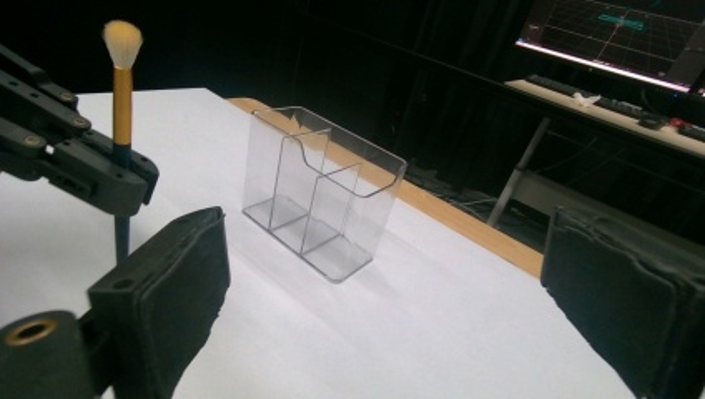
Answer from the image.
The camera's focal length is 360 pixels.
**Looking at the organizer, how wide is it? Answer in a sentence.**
The organizer is approximately 13.4 centimetres in width.

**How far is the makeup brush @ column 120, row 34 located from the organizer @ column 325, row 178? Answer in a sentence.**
In the real scene, the makeup brush @ column 120, row 34 and the organizer @ column 325, row 178 are separated by 15.6 centimetres, point to point.

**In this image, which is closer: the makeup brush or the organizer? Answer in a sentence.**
Comparing how far the makeup brush and the organizer are from the camera, the nearer is the makeup brush.

